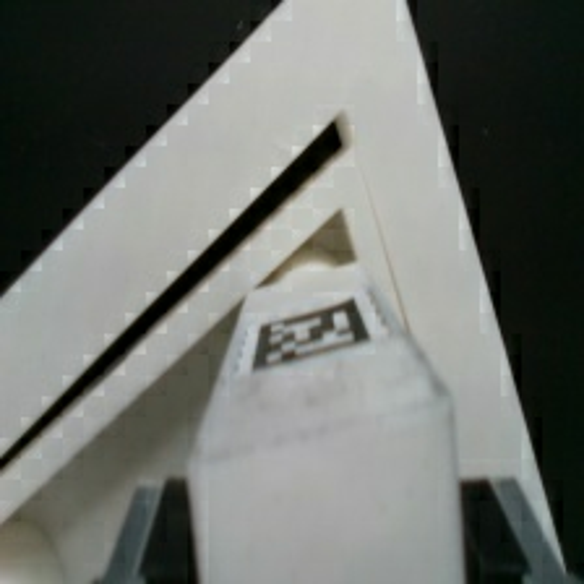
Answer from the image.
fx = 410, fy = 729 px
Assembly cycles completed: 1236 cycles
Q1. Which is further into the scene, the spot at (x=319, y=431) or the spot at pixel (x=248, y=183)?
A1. spot at pixel (x=248, y=183)

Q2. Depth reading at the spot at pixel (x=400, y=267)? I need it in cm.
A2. 11

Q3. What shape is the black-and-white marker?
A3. The marker is roughly square, seen at an angle.

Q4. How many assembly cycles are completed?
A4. 1236 cycles

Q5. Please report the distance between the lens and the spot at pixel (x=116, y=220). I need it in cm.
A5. 11

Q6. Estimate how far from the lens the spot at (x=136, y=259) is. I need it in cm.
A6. 11

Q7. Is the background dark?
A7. Yes, the background is almost black.

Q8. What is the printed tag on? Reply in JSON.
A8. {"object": "printed tag", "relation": "on", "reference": "white block"}

